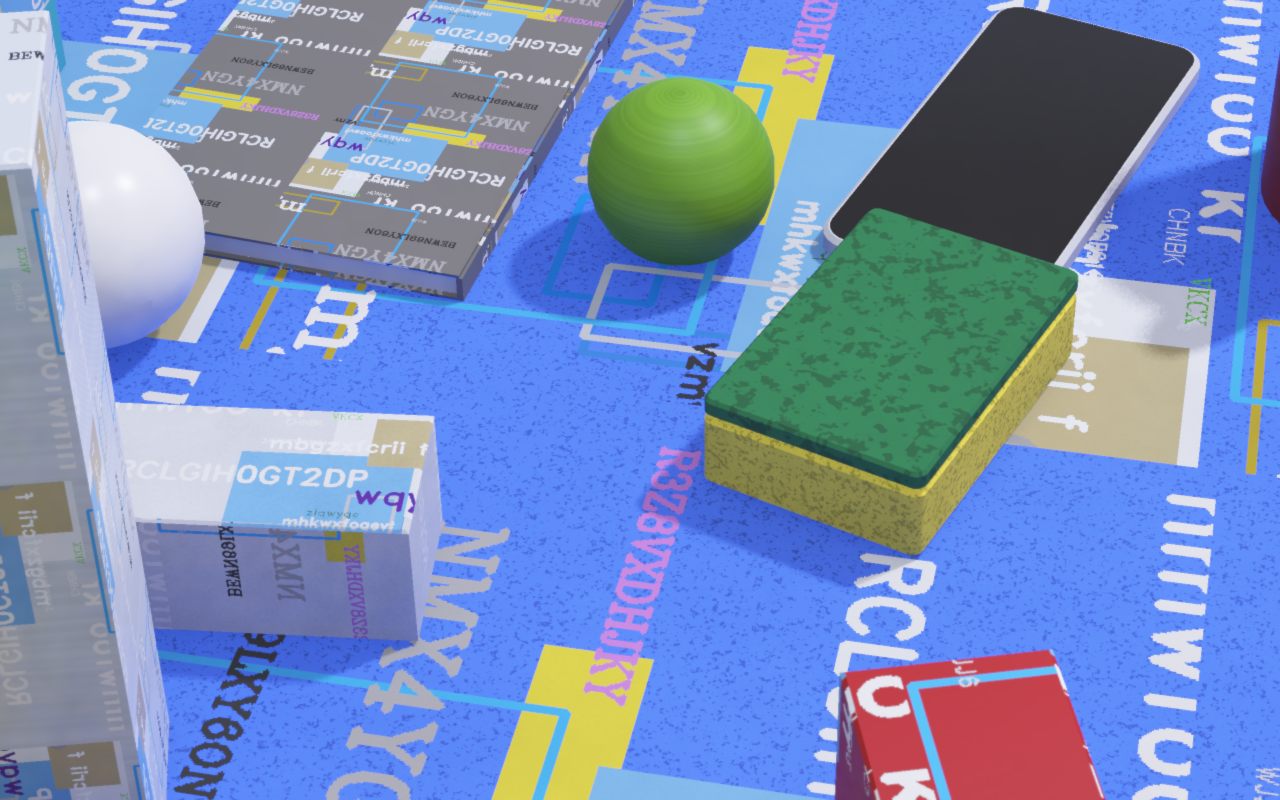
Prompt: How far does the camera sit from the ball @ [681, 171]? Roughly is fine.
Response: 85 cm.

Prompt: Which sits in front relative to the camera, the sponge @ [890, 379] or the phone @ [1027, 135]?
Response: The sponge.

Prompt: what depth is the spot at pixel [442, 441] at
Roughly is fine.
Response: 83 cm.

Prompt: 100 cm — is the spot at pixel [313, 587] closer than that to the camera? (yes/no)
Response: Yes.

Prompt: Is the spot at pixel [939, 318] located more distant from the camera compared to the spot at pixel [21, 523]? (yes/no)
Response: Yes.

